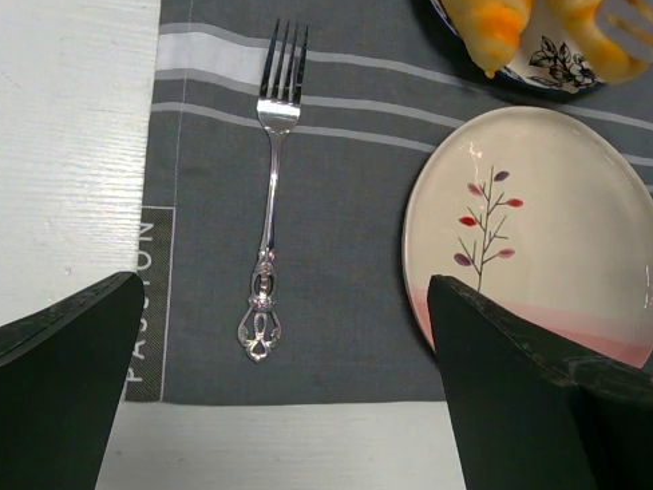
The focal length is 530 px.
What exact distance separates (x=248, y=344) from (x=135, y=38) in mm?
195

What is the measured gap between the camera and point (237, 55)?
1.047ft

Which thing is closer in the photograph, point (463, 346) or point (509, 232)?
point (463, 346)

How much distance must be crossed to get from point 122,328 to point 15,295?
0.599 ft

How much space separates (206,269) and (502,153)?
21.7cm

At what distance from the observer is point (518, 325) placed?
4.22 inches

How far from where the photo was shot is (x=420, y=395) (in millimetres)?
337

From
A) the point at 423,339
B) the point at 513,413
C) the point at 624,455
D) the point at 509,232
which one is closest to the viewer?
the point at 624,455

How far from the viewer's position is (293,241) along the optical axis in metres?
0.321

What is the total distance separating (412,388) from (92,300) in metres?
0.255

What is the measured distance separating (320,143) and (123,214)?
0.127 meters

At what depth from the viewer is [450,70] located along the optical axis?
366mm

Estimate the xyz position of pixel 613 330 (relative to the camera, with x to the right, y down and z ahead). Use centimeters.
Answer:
(20.1, 5.9, 37.8)

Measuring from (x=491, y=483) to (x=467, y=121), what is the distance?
0.301 meters

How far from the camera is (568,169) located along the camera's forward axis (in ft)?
1.257

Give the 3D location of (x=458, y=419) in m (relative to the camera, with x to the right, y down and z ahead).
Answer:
(0.031, 0.041, 0.127)

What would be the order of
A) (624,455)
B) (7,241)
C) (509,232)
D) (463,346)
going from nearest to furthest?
(624,455) < (463,346) < (7,241) < (509,232)

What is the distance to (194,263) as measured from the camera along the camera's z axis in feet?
0.990

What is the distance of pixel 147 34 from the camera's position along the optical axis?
1.014 feet

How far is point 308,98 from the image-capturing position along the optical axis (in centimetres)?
33.2

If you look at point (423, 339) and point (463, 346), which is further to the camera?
point (423, 339)

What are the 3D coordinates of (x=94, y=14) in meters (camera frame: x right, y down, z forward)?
(-0.138, -0.138, 0.301)

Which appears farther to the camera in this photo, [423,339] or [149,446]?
[423,339]
